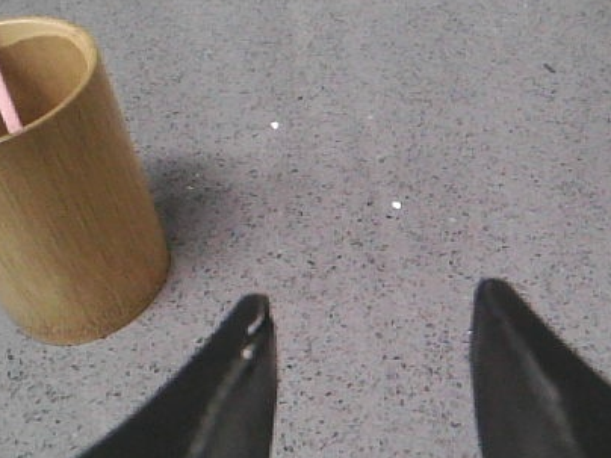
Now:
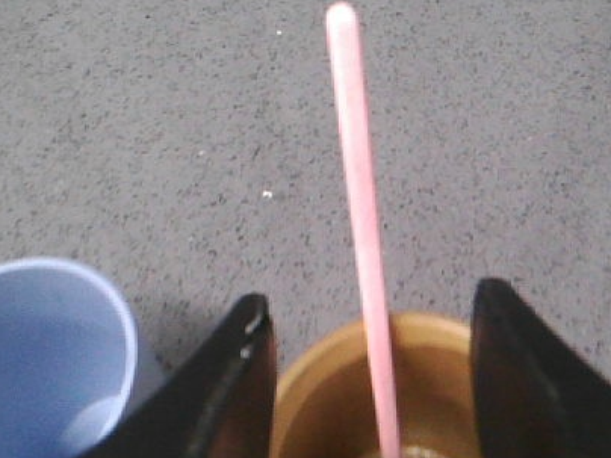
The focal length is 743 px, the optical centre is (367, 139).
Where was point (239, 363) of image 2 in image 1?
on the gripper
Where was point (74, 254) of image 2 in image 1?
out of view
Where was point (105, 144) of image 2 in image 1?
out of view
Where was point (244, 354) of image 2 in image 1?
on the gripper
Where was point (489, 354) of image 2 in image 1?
on the gripper
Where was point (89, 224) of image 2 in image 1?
out of view
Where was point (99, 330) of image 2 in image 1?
out of view
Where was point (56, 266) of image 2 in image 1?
out of view
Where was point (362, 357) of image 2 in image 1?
out of view
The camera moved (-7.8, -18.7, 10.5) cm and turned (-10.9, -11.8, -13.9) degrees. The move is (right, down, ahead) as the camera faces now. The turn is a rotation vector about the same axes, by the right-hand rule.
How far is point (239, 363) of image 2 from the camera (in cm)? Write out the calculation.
In image 1: it moves with the camera, so can't triangulate
Depth by eye ≈ 8.9 cm
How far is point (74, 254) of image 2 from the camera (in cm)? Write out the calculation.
In image 1: out of view, so can't triangulate
Depth by eye ≈ 37.1 cm
